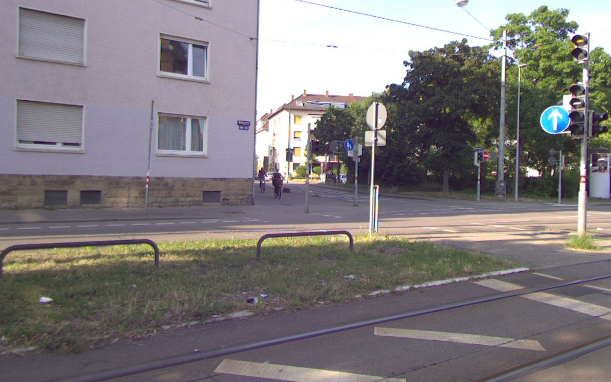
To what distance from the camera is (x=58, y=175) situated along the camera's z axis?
1580 cm

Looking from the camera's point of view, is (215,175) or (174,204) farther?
(215,175)

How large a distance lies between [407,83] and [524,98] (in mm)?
8603

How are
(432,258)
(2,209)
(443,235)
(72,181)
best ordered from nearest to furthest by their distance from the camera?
1. (432,258)
2. (443,235)
3. (2,209)
4. (72,181)

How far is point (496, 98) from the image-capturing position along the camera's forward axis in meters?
35.8

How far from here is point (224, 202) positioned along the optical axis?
746 inches

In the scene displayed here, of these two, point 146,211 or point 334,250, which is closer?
point 334,250

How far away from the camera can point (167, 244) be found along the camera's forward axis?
8.23m

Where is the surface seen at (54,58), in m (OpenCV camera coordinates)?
(-8.42, -4.25, 15.47)

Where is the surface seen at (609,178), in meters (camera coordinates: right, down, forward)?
(26.51, -1.05, 41.39)

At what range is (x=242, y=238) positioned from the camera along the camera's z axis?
8.87 metres

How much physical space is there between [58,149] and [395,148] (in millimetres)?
32317

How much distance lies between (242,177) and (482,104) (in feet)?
78.3

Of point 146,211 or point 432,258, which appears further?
point 146,211

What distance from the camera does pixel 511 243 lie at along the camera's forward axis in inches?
393

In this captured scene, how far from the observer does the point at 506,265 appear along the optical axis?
752 centimetres

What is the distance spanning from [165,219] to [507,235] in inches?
356

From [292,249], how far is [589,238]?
6.79 metres

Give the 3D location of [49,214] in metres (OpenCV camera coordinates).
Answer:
(-7.57, 0.66, 13.82)

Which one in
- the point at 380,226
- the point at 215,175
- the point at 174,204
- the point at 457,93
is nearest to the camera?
the point at 380,226

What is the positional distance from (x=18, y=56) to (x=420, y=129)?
86.5 feet

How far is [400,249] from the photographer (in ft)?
28.1

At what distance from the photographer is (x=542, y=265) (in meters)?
7.87
